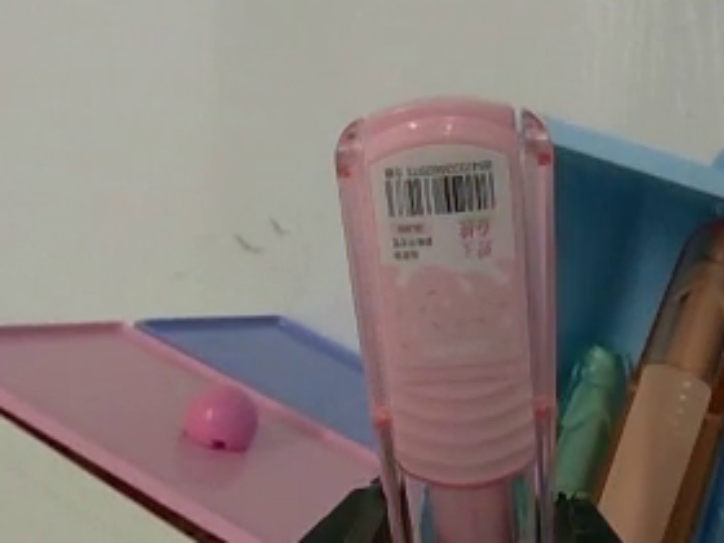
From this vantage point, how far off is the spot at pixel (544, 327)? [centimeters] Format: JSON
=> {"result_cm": 13.4}
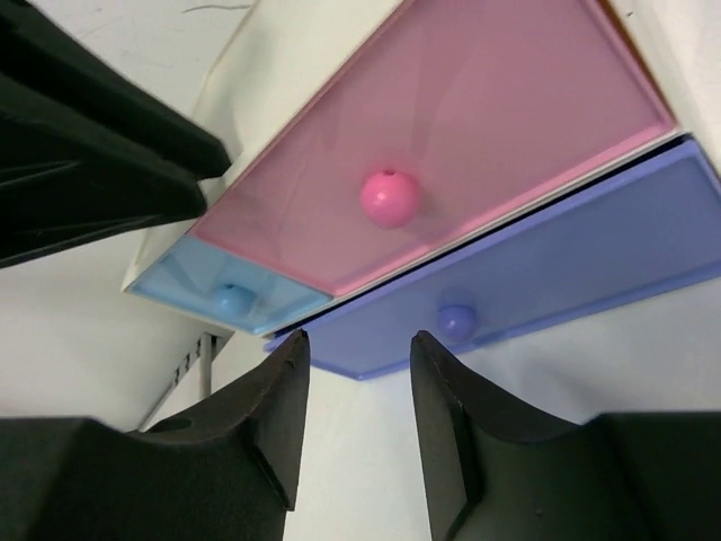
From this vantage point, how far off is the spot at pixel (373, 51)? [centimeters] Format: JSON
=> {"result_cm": 10.3}
